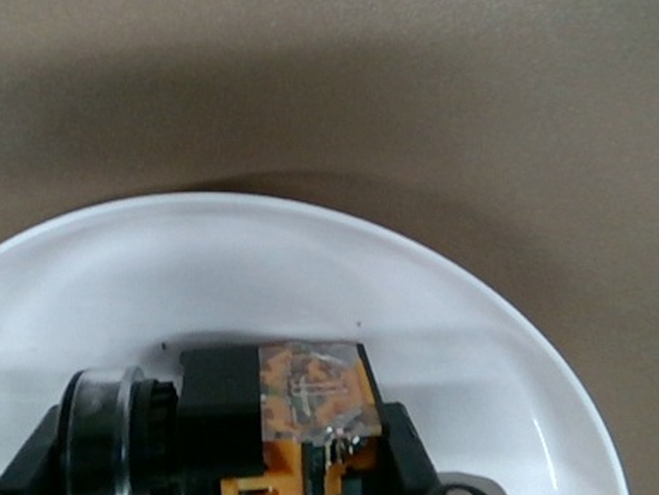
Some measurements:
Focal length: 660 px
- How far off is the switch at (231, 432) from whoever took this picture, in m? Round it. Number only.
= 0.13
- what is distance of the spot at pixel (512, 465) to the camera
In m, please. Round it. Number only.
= 0.17
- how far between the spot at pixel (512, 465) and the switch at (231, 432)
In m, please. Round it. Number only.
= 0.08
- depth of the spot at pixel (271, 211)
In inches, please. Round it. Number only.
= 5
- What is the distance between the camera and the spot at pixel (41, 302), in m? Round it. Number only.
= 0.15
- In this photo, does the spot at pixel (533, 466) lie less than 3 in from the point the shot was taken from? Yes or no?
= No.
